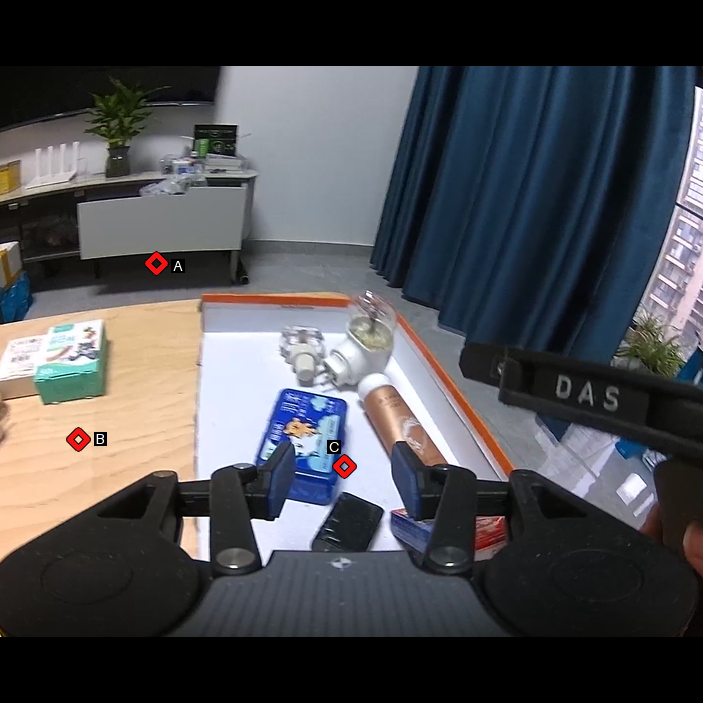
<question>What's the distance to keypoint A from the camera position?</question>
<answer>Roughly 1452 mm</answer>
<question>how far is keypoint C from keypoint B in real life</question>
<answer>Roughly 233 mm</answer>
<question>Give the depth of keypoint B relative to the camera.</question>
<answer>Roughly 239 mm</answer>
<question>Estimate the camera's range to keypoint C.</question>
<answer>Roughly 285 mm</answer>
